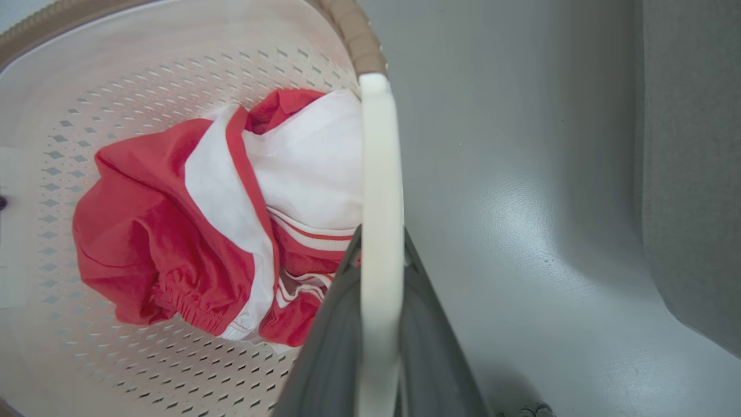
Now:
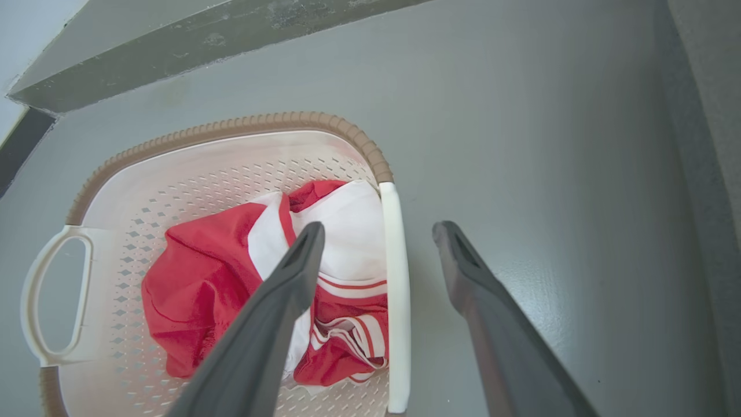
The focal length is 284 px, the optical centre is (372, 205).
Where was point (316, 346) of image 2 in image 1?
[282, 304]
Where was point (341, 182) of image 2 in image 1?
[318, 93]
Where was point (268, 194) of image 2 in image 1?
[223, 108]
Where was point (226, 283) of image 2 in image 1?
[166, 222]
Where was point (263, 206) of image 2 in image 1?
[208, 122]
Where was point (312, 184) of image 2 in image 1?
[277, 94]
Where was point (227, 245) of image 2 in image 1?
[162, 174]
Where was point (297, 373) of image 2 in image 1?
[262, 329]
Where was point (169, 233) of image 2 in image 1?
[99, 155]
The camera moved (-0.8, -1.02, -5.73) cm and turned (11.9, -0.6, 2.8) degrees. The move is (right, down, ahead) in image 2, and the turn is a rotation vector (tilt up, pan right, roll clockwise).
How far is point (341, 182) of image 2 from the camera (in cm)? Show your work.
Match in image 1: (318, 93)
Lens distortion: small
Without the rotation = (318, 93) rotated by (-11.9, 0.6, -2.8) degrees = (320, 159)
Disparity in y = 159 - 182 = -23 px
Pixels from centre = 159 - 205 = -46 px
Depth = (focal length * move down - pixels from centre * move ahead) / disparity = (284 * (-1.02) - (-46) * (-5.73)) / (-23) = (-289.68 - 263.58) / (-23) = -553.26 / (-23) = 24.1 cm
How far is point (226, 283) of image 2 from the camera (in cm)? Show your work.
Match in image 1: (166, 222)
Lens distortion: small
Without the rotation = (166, 222) rotated by (-11.9, 0.6, -2.8) degrees = (165, 293)
Disparity in x = 165 - 226 = -61 px
Pixels from centre = 165 - 372 = -207 px
Depth = (focal length * move right - pixels from centre * move ahead) / disparity = (284 * (-0.8) - (-207) * (-5.73)) / (-61) = (-227.2 - 1186.11) / (-61) = -1413.31 / (-61) = 23.2 cm
